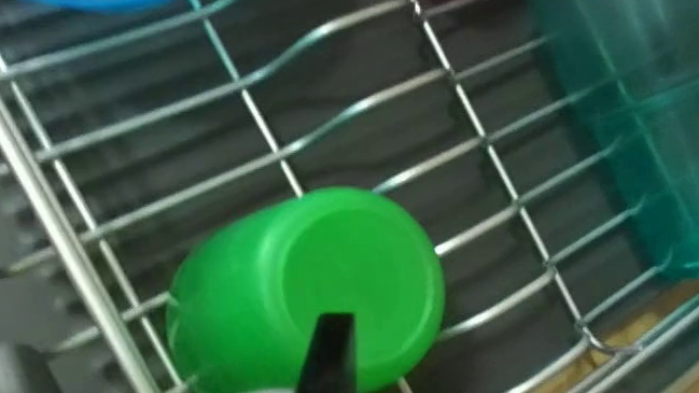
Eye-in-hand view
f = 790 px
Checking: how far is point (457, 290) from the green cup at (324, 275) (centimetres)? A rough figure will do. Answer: 14 cm.
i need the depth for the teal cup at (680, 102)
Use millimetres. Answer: 306 mm.
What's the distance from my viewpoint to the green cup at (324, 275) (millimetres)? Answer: 210 mm.
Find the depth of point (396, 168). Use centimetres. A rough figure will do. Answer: 35 cm.
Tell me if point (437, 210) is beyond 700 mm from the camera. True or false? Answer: False.
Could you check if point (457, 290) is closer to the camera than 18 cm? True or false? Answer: False.
